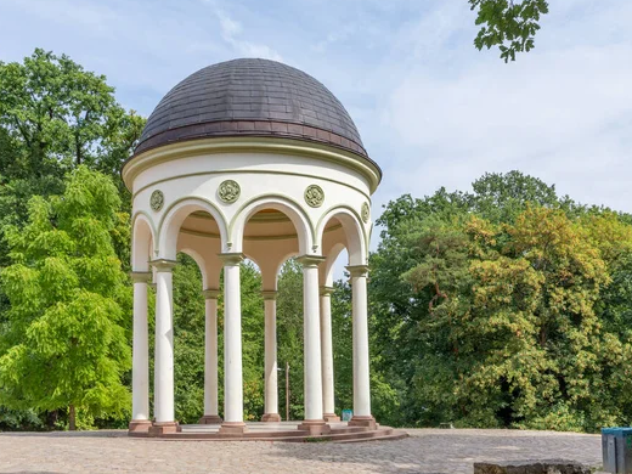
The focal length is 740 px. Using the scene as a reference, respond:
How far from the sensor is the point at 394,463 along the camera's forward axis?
12737 millimetres

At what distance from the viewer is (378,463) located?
12702 millimetres

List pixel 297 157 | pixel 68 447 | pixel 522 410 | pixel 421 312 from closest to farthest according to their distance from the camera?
pixel 68 447, pixel 297 157, pixel 522 410, pixel 421 312

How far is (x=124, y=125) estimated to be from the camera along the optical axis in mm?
35779

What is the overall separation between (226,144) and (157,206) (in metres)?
2.62

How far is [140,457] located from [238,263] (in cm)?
586

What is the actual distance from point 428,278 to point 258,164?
1482 centimetres

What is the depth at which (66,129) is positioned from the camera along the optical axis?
32.4m

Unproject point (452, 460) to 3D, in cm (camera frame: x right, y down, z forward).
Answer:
(248, 404, 1337)

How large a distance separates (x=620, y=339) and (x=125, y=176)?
68.1 ft

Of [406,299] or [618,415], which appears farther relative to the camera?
[406,299]

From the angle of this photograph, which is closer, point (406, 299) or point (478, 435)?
point (478, 435)

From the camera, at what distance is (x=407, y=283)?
110 feet

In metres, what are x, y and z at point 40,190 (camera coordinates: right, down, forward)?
(-11.87, -2.02, 32.06)

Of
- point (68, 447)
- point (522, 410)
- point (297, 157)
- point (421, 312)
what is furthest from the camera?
point (421, 312)

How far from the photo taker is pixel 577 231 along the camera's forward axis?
101ft

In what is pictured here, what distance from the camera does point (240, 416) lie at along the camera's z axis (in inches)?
695

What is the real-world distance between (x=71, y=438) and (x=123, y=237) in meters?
16.1

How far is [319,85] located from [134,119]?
17123 mm

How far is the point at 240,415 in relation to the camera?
1767cm

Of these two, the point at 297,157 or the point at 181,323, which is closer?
the point at 297,157

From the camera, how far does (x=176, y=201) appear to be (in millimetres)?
18645

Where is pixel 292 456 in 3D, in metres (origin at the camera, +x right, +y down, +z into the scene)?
(-0.44, 4.12, 13.90)
